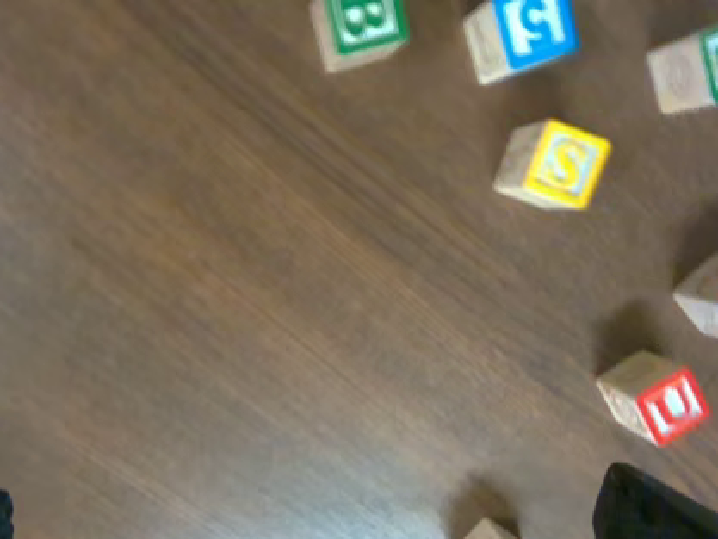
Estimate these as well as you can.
[request] If this photo were flipped vertically, which side would the cube at (555,157) be on, right or left?
[1] left
[2] right
[reply] 2
[request] Someone sees this photo directly on a screen. Which half, right or left, should they look at to find the block at (651,393)?
[1] right
[2] left
[reply] 1
